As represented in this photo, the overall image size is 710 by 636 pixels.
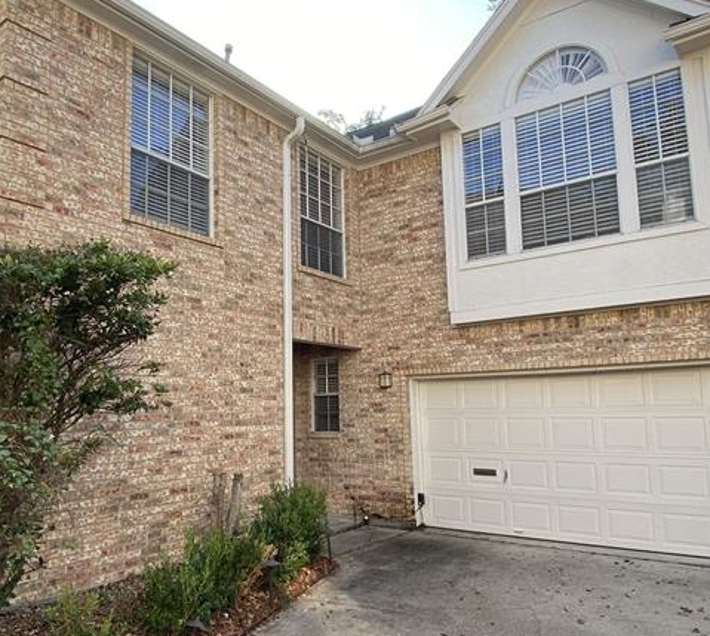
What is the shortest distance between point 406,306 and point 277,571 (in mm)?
4668

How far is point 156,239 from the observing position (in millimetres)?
6573

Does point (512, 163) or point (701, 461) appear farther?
point (512, 163)

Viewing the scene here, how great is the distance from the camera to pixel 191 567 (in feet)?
15.1

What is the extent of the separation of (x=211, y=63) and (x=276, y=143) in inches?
58.5

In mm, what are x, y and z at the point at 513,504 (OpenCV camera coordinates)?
(2164, 2574, 7938)

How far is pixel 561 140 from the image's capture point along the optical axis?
7970mm

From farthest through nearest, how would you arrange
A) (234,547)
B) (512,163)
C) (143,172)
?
(512,163) → (143,172) → (234,547)

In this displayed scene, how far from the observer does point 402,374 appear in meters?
8.90

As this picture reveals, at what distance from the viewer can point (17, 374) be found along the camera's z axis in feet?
12.3

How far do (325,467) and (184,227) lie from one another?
180 inches

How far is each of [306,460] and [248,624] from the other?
15.7 feet

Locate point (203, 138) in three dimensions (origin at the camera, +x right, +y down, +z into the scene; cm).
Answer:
(-195, -228, 749)

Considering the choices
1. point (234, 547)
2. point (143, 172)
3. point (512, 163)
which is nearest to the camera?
point (234, 547)

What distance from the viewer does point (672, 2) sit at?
283 inches

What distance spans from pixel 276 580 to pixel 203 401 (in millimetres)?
2285

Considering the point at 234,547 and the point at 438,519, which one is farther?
the point at 438,519

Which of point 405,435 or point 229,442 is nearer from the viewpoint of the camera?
point 229,442

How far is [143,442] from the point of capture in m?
6.08

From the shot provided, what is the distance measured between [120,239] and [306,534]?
12.2ft

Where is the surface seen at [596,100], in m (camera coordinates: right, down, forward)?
(3.14, -2.83, 7.76)

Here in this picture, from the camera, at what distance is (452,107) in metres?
8.69

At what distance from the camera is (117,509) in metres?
5.77
